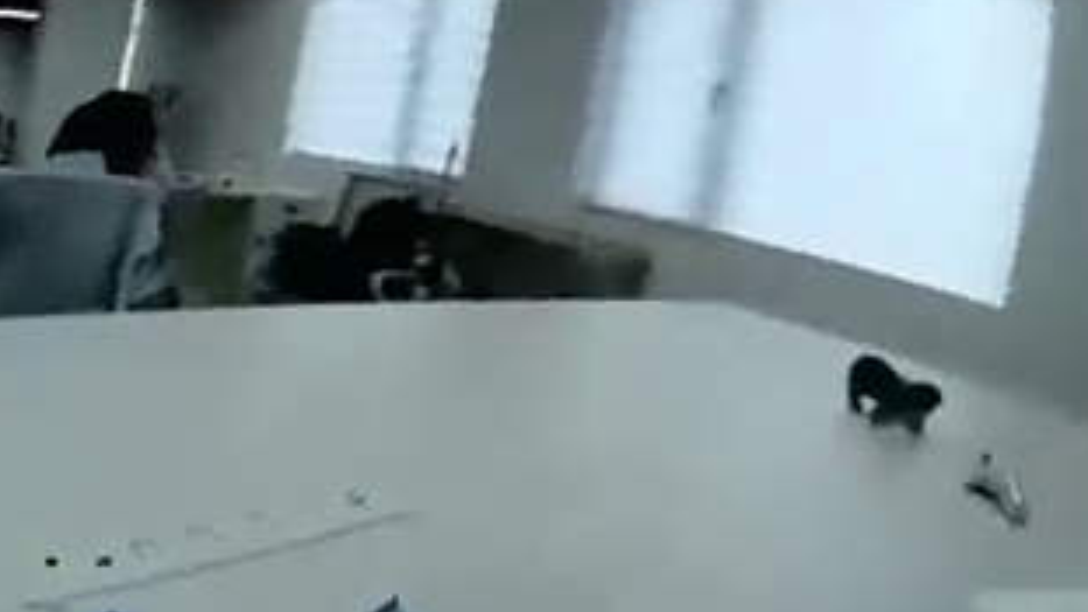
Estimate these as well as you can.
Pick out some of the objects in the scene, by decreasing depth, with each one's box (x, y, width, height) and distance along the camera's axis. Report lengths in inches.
- gray office chair: [161, 178, 98, 130], 106.4 in
- black toy figurine: [847, 353, 94, 84], 39.4 in
- small silver object: [966, 455, 63, 73], 30.7 in
- white power strip: [24, 490, 389, 115], 16.1 in

